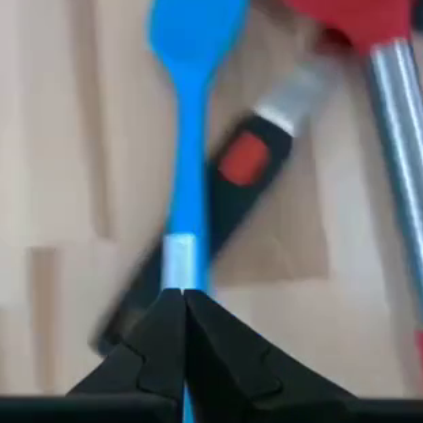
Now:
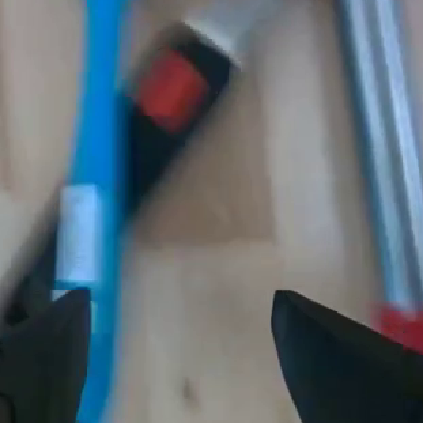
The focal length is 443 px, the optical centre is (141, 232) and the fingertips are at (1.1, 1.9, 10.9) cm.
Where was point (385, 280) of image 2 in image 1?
out of view
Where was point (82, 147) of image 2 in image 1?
[175, 203]
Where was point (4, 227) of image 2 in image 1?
[105, 269]
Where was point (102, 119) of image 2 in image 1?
[191, 179]
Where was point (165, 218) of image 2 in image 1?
[239, 260]
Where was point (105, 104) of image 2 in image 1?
[193, 167]
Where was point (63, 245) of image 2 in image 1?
[166, 280]
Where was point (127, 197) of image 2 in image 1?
[209, 243]
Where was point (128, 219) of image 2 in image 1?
[211, 261]
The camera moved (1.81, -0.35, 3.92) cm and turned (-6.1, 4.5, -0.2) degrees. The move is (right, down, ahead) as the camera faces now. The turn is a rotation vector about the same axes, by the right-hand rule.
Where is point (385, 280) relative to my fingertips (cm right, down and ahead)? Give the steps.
Match in image 1: out of view, so can't triangulate
Depth by eye ≈ 13.5 cm
Right of the camera = (x - centre x) * depth / focal length = (385 - 141) * 13.5 / 443 = 7.4 cm
Down from the camera = (y - centre y) * depth / focal length = (280 - 232) * 13.5 / 443 = 1.5 cm
From the fingertips = (right, down, depth) - fingertips = (7.4, 1.5, 13.5) - (1.1, 1.9, 10.9) = (6.3, -0.4, 2.6) cm
Between the fingers? no
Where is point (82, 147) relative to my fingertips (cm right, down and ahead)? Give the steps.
Match in image 1: (175, 203)
Lens distortion: small
With the camera's turn undone = (175, 203) rotated by (6.1, -4.5, 0.2) degrees = (141, 155)
Disparity in x = 141 - 82 = 59 px
Pixels from centre = 141 - 141 = 0 px
Depth = (focal length * move right - pixels from centre * move ahead) / disparity = (443 * 1.81 - 0 * 3.92) / 59 = (801.83 - 0) / 59 = 801.83 / 59 = 13.6 cm
Right of the camera = (x - centre x) * depth / focal length = (82 - 141) * 13.6 / 443 = -1.8 cm
Down from the camera = (y - centre y) * depth / focal length = (147 - 232) * 13.6 / 443 = -2.6 cm
From the fingertips = (right, down, depth) - fingertips = (-1.8, -2.6, 13.6) - (1.1, 1.9, 10.9) = (-2.9, -4.5, 2.7) cm
Between the fingers? no
